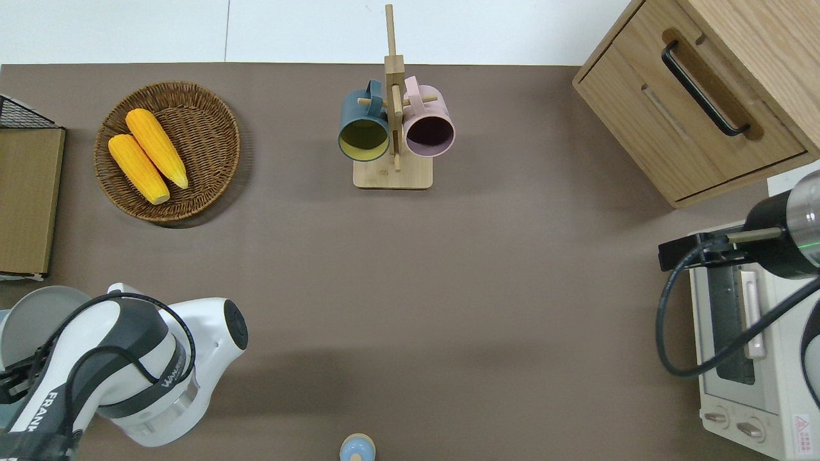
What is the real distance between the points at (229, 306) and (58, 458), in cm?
22.7
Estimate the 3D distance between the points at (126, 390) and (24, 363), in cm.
26.1
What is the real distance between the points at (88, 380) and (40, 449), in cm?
5.9
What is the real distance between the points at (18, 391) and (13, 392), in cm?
0.4
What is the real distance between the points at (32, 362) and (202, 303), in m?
0.23
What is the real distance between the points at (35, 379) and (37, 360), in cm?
2.6
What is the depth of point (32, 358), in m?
0.59
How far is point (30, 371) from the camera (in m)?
0.56
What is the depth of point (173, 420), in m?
0.48
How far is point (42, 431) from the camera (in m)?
0.36
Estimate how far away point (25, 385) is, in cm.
54.5
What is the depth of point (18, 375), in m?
0.57
